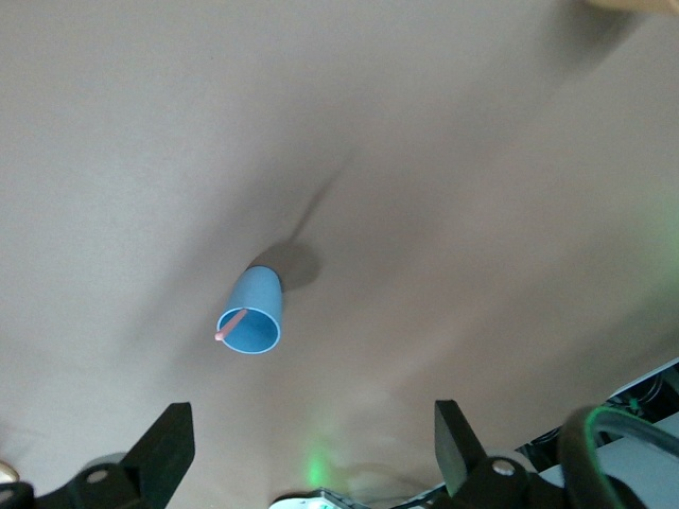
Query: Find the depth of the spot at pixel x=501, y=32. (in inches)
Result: 16.5 in.
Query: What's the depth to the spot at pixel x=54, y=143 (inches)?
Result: 18.5 in.
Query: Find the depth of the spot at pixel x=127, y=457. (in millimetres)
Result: 114 mm.
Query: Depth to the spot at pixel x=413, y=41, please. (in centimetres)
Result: 42.1 cm.
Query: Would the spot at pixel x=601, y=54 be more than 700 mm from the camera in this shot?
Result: No.
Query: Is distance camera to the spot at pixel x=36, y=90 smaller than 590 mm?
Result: Yes.
